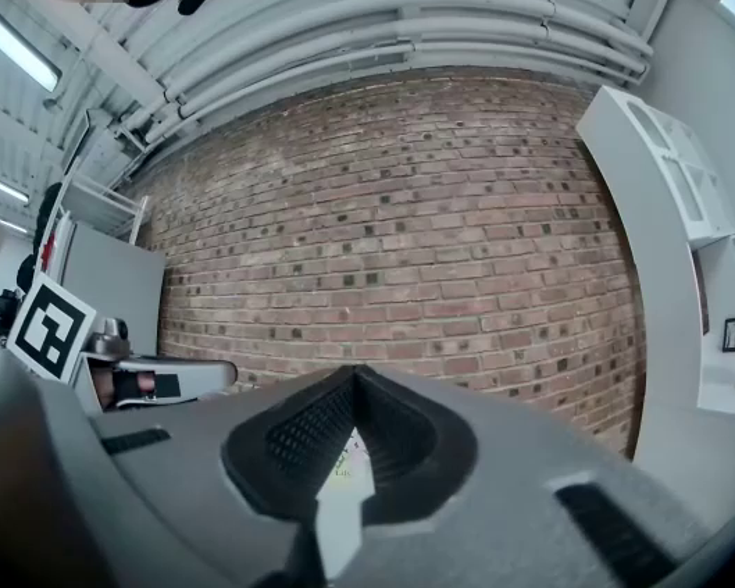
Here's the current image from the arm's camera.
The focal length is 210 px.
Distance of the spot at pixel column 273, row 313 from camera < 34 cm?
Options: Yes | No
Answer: No
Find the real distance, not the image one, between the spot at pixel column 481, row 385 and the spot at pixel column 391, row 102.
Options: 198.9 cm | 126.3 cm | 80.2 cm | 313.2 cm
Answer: 126.3 cm
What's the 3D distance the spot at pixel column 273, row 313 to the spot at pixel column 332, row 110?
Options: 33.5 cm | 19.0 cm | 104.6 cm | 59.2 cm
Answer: 104.6 cm
